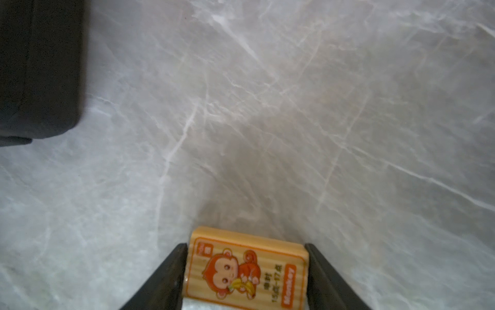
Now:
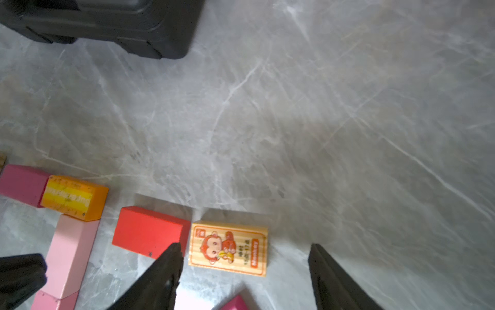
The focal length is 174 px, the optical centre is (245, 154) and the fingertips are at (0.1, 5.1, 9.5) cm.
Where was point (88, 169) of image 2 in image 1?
out of view
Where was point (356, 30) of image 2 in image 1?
[311, 29]
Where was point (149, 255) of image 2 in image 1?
out of view
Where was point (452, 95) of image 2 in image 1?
[444, 87]
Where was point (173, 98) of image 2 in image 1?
[75, 196]
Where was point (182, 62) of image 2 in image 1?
[76, 133]
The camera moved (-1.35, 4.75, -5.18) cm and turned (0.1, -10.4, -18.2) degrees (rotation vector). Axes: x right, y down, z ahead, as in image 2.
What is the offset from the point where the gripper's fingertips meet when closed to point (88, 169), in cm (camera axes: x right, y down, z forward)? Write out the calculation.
In image 1: out of view, so can't triangulate
Depth by eye: about 18.1 cm
Right of the camera: about -16.4 cm
Down from the camera: about 1.4 cm
From the fingertips = (right, down, depth) - fingertips = (-16.4, 1.4, 18.1) - (0.1, 5.1, 9.5) = (-16.5, -3.7, 8.6) cm
Between the fingers? no
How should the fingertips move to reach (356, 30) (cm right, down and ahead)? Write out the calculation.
In image 1: (311, 29)
Lens distortion: small
With the camera's turn undone = (311, 29) rotated by (-0.1, 10.4, 18.2) degrees = (391, 50)
Disparity in x = 391 - 356 = 35 px
Pixels from centre = 391 - 245 = 146 px
Depth = (focal length * move right - pixels from centre * move ahead) / disparity = (174 * (-1.35) - 146 * (-5.18)) / 35 = (-234.9 - (-756.28)) / 35 = 521.38 / 35 = 14.9 cm
Right of the camera: about 9.5 cm
Down from the camera: about -9.9 cm
From the fingertips = (right, down, depth) - fingertips = (9.5, -9.9, 14.9) - (0.1, 5.1, 9.5) = (9.4, -15.0, 5.4) cm
Between the fingers? no
